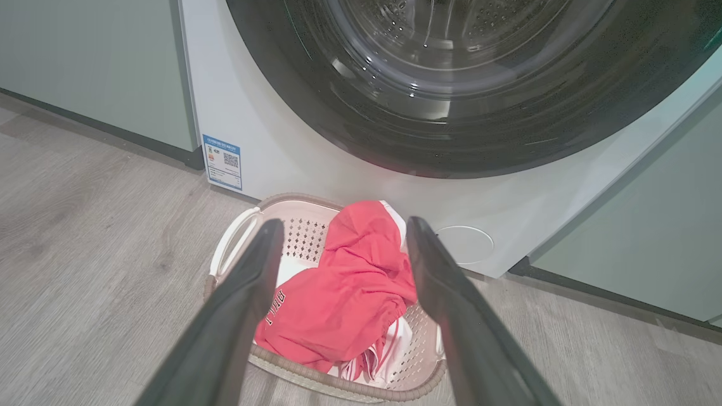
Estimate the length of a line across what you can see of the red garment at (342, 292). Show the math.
Actual size ≈ 13.5 cm
Edges: (312, 268), (387, 329)
Apparent size = √((387 - 312)² + (329 - 268)²) = 97 px
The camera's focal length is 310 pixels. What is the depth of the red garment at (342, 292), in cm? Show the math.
Depth = focal length × actual size / apparent size = 310 × 13.5 / 97 = 43.1 cm
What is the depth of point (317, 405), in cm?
44.5
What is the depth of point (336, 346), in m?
0.406
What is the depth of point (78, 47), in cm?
48.3
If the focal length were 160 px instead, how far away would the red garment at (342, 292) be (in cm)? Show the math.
Depth = focal length × actual size / apparent size = 160 × 13.5 / 97 = 22.3 cm
